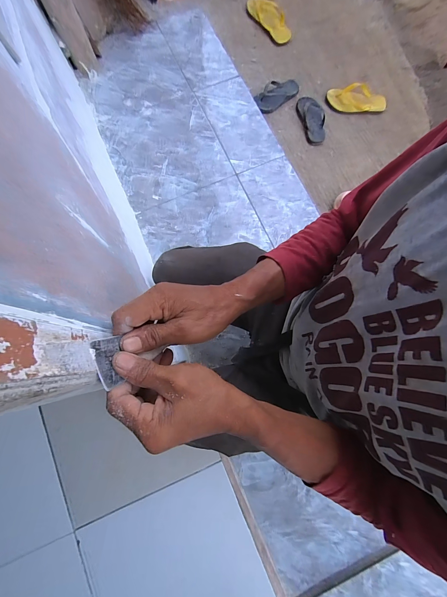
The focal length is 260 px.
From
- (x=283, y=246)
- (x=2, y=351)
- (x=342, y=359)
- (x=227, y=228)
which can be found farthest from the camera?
(x=227, y=228)

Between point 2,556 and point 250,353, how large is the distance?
0.796 m

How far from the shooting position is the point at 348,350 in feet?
0.930

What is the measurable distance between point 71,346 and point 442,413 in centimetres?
27.4

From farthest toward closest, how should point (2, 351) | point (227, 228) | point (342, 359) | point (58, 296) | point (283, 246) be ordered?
1. point (227, 228)
2. point (283, 246)
3. point (342, 359)
4. point (58, 296)
5. point (2, 351)

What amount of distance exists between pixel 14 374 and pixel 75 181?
374 millimetres

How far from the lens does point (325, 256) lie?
34.9 centimetres

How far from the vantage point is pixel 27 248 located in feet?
0.638

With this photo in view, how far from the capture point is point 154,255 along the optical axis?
2.812 feet

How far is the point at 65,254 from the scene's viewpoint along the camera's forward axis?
254mm

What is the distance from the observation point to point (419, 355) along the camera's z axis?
0.625ft

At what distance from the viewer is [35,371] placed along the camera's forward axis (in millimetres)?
154

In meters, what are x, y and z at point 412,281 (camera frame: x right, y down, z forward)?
(0.151, -0.013, 0.205)

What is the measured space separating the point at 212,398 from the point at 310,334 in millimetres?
190

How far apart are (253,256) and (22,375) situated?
47.7 centimetres

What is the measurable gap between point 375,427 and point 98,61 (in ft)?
4.725

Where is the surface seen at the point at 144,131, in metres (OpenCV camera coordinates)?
(-0.294, -0.616, 0.964)

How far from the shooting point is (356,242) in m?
0.311

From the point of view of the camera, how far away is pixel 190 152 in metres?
0.948

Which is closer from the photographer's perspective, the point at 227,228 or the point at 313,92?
the point at 227,228

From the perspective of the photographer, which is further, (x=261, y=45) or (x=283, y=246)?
(x=261, y=45)

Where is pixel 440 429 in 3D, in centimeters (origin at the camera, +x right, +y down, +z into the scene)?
(15.1, 9.1, 17.5)
